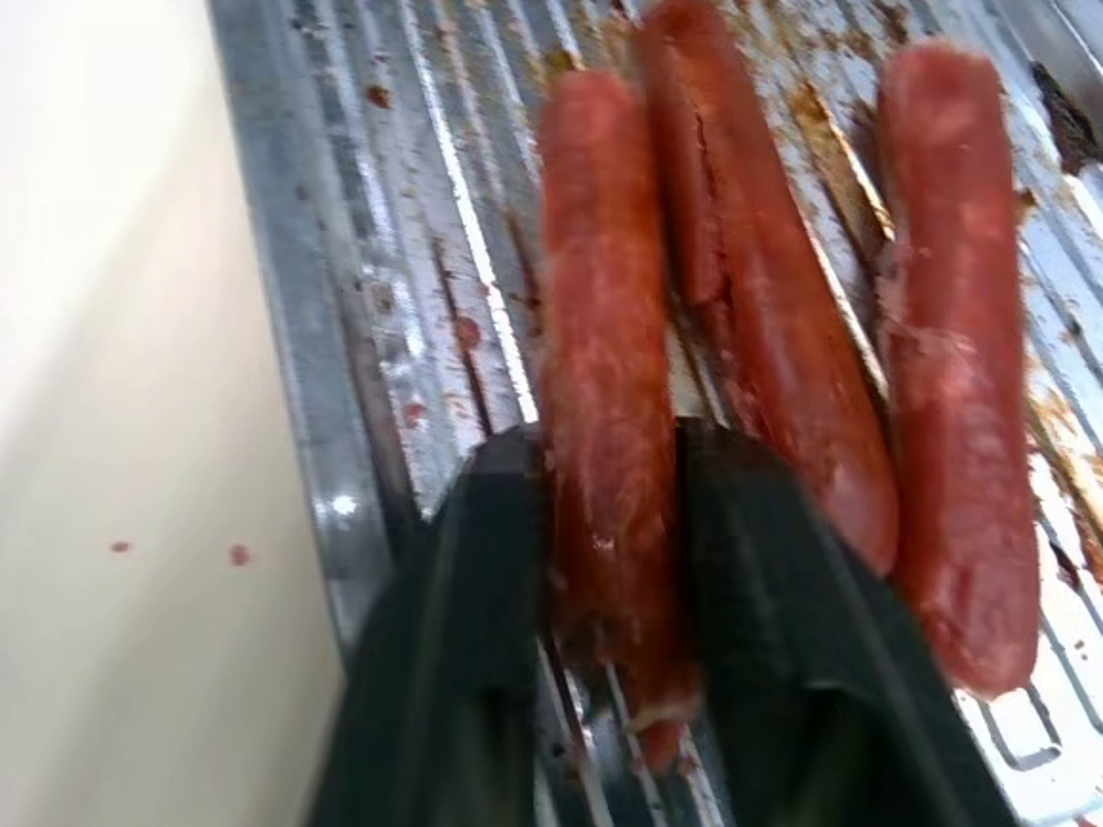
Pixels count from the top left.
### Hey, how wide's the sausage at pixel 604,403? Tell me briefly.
Maybe 16 millimetres.

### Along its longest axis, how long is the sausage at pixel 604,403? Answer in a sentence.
It's 87 millimetres long.

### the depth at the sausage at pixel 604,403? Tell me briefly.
88 millimetres or so.

